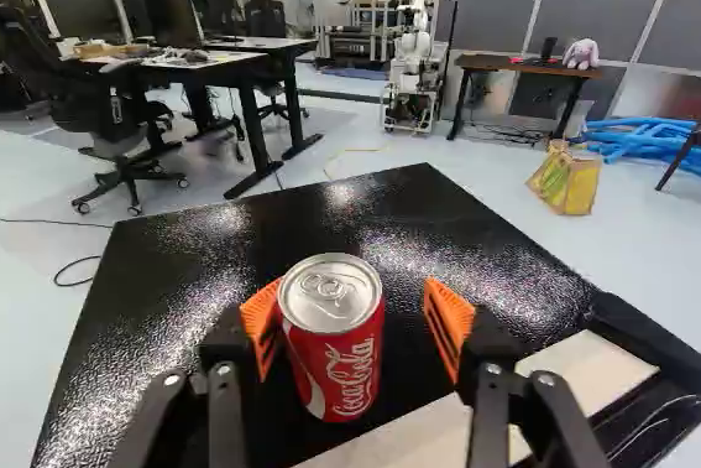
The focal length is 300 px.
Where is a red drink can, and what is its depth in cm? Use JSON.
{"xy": [334, 343], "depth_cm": 14.1}
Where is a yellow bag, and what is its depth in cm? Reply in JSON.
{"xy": [565, 177], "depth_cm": 180.4}
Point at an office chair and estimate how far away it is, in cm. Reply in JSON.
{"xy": [87, 99], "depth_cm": 143.0}
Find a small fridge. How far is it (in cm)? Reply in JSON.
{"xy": [209, 286], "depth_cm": 29.8}
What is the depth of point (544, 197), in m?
1.973
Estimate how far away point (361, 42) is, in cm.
506.8
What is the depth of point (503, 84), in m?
2.855
